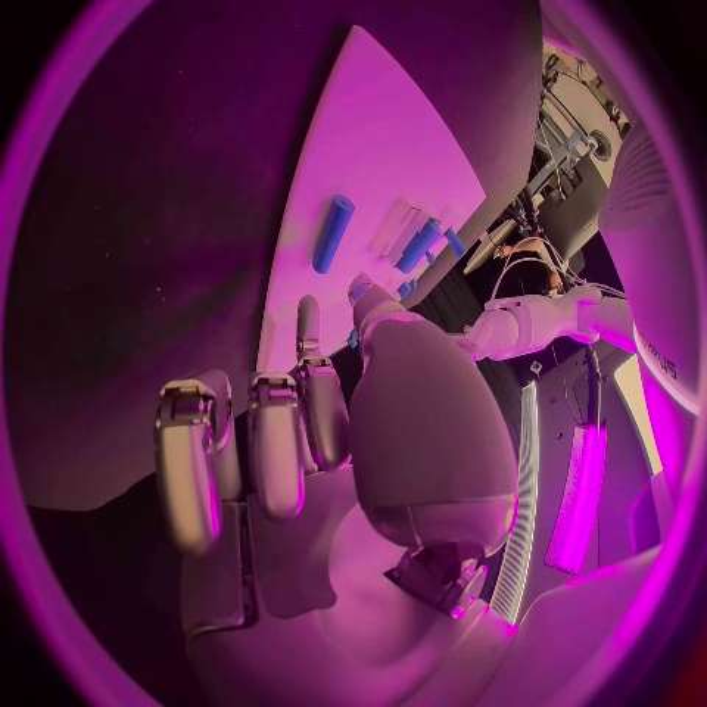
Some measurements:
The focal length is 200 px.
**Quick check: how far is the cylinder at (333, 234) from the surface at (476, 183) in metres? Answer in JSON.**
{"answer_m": 0.261}

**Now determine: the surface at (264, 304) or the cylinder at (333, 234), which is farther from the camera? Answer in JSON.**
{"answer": "surface at (264, 304)"}

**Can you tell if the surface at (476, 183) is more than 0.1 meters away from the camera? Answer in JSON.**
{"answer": true}

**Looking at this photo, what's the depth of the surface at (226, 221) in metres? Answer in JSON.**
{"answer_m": 0.085}

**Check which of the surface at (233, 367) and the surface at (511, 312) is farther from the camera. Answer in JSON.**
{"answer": "surface at (511, 312)"}

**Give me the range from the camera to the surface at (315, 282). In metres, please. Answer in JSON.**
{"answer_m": 0.180}

